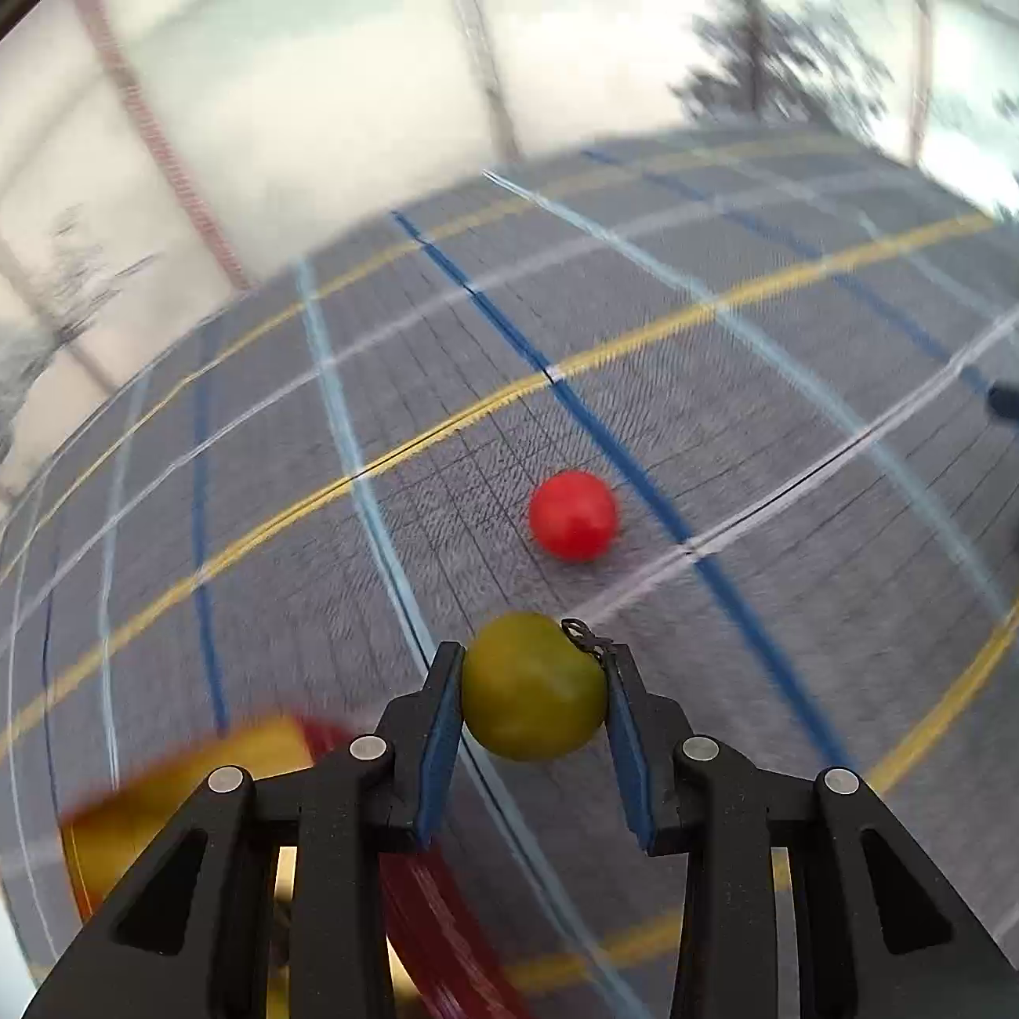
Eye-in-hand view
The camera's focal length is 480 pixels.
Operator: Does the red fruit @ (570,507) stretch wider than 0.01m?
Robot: yes
